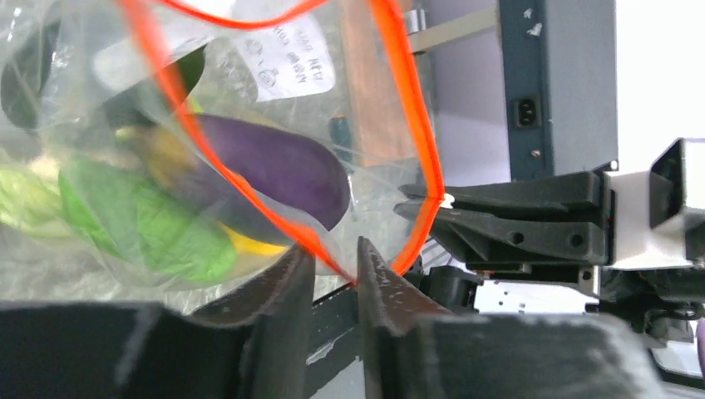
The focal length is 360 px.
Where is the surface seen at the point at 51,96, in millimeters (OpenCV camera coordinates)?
(-224, -78, 265)

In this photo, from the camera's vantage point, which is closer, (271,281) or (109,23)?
(271,281)

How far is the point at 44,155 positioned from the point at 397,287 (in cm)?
28.4

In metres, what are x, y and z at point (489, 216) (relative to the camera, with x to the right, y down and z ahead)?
(0.091, 0.010, 0.237)

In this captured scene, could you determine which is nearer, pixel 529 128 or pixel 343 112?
pixel 529 128

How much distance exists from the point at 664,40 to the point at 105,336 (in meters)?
0.797

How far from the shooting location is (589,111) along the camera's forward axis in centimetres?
40.9

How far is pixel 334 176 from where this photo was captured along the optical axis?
212 mm

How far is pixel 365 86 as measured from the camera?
575 millimetres

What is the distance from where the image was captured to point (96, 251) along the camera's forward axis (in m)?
0.292

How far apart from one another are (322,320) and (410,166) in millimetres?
334

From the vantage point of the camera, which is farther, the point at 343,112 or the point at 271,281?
the point at 343,112

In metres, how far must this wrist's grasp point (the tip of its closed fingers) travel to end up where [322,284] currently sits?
0.371

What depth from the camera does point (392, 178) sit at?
64.0cm

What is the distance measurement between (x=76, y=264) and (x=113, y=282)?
0.032m

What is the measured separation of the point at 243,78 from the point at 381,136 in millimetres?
269

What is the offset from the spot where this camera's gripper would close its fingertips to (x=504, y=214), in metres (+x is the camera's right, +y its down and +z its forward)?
(0.111, -0.008, 0.098)

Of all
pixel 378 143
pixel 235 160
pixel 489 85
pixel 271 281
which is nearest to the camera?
pixel 271 281

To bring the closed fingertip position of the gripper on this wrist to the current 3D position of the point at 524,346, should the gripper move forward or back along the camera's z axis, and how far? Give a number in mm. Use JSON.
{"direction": "back", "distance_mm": 111}

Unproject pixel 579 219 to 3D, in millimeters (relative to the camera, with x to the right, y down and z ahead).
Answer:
(145, 11, 226)

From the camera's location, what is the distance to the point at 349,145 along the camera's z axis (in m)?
0.550

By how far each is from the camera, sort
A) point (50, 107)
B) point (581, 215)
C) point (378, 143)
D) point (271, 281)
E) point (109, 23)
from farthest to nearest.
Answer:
1. point (378, 143)
2. point (109, 23)
3. point (50, 107)
4. point (581, 215)
5. point (271, 281)

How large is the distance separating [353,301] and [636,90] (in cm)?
59.0

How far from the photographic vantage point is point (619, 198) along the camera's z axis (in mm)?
222

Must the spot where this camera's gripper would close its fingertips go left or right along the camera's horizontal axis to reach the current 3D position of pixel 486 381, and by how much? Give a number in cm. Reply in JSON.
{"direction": "right", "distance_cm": 2.1}

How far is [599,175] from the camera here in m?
0.222

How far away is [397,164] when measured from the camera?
2.139 ft
